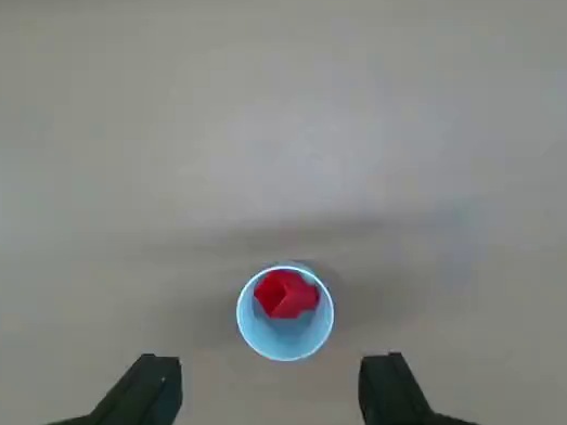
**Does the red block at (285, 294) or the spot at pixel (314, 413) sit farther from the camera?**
The spot at pixel (314, 413)

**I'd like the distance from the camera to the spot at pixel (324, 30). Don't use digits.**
Thirty-nine centimetres

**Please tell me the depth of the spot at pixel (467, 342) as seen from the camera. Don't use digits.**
Forty centimetres

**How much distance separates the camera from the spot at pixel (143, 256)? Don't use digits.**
Forty-one centimetres

